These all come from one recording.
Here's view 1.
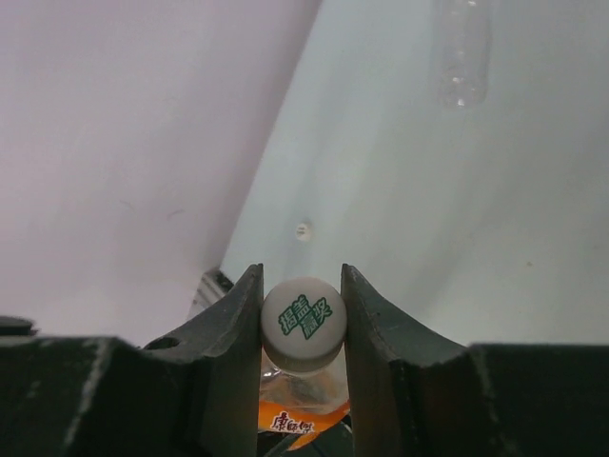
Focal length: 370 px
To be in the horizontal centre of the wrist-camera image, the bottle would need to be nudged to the left.
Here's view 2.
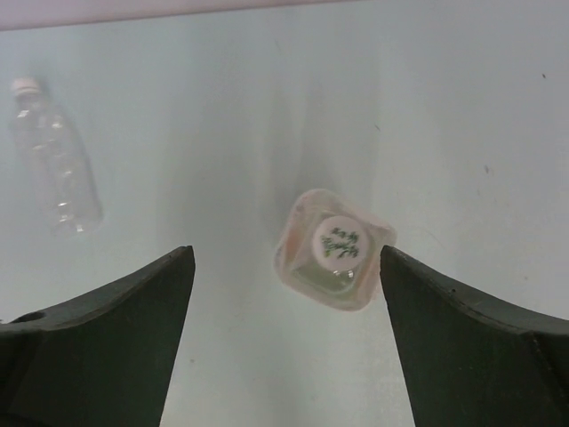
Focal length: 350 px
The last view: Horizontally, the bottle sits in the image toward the left.
